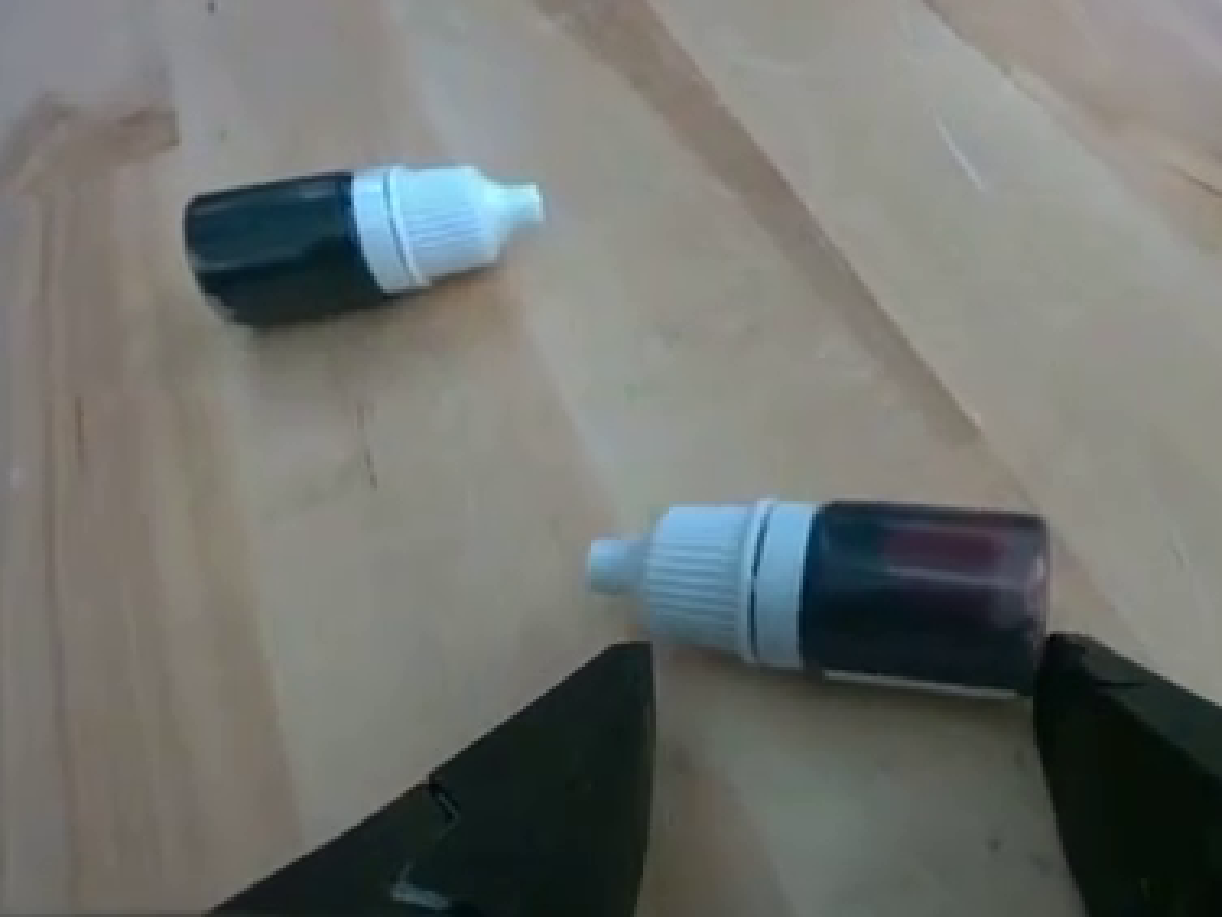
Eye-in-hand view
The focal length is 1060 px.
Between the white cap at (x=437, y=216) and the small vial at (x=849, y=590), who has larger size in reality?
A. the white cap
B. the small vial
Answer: B
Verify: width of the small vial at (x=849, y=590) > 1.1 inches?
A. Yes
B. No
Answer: B
